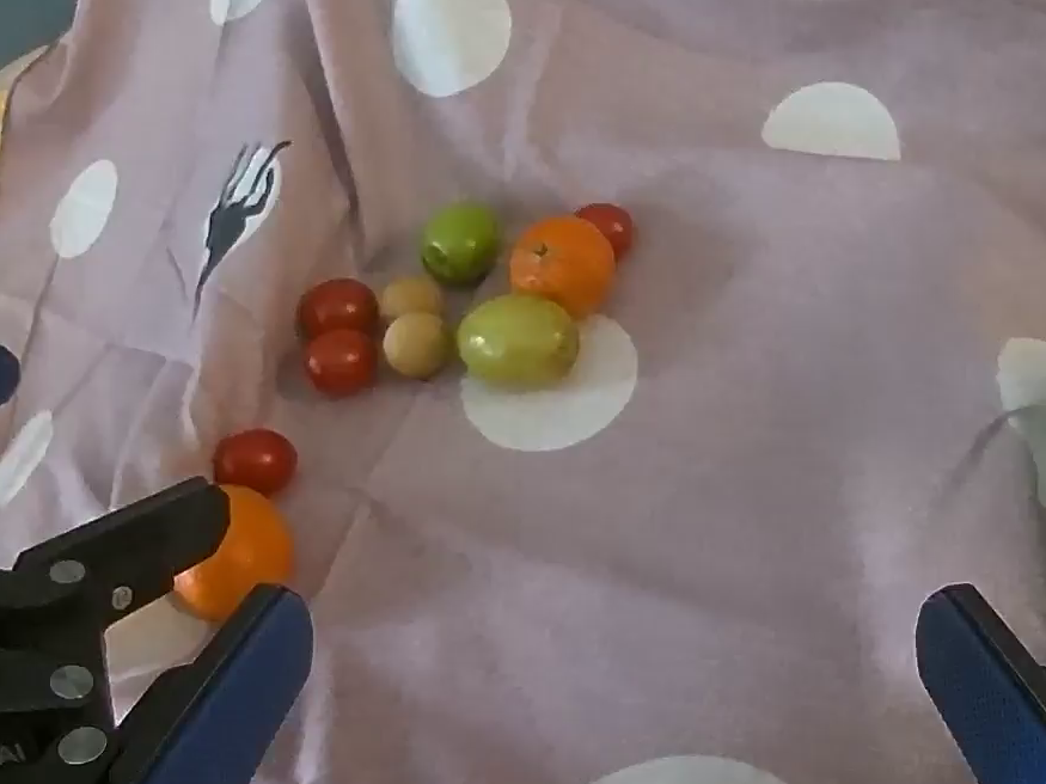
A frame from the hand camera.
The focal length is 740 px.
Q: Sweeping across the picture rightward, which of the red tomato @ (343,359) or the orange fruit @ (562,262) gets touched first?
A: the red tomato
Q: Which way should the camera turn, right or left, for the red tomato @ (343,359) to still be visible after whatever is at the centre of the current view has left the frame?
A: left
